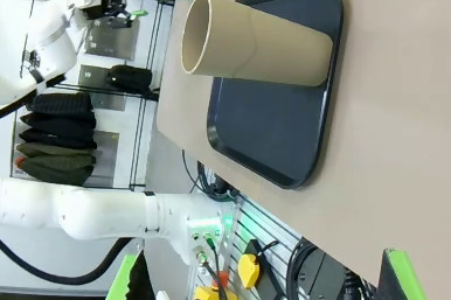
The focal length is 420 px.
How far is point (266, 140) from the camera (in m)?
0.594
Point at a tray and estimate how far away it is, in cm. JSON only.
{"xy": [266, 125], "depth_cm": 59.7}
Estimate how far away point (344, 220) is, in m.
0.437
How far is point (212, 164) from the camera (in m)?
0.759
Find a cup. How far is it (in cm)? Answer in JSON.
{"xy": [233, 40], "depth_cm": 40.2}
